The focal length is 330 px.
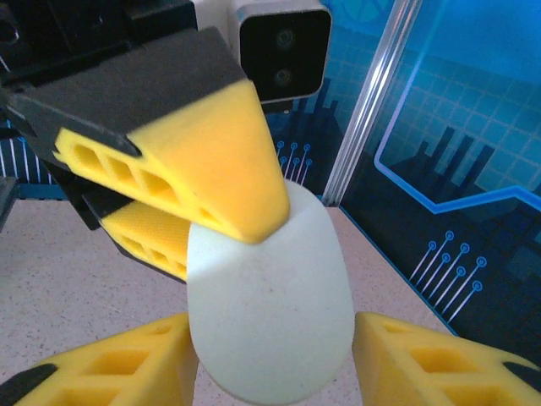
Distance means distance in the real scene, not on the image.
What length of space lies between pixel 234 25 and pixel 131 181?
84mm

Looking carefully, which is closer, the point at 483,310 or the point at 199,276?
the point at 199,276

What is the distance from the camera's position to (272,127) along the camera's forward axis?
78.1 centimetres

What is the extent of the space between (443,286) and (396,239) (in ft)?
0.479

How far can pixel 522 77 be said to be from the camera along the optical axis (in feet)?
1.705

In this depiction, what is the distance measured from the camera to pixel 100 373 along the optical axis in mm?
68

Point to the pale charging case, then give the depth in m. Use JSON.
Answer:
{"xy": [270, 314], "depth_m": 0.080}

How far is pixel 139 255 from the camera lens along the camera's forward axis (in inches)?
4.94

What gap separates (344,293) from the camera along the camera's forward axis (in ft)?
0.281

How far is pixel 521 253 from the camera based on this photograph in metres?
0.513

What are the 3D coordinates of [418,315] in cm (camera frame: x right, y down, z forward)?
(26.7, 19.9, 59.7)

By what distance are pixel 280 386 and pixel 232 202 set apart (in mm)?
44

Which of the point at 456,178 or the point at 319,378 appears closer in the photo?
the point at 319,378

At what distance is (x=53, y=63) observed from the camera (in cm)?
10.2

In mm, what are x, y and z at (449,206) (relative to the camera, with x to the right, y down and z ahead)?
(340, 1, 629)

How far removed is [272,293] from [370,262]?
26.16 inches

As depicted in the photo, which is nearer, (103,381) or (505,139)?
(103,381)

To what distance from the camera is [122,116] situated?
0.077m
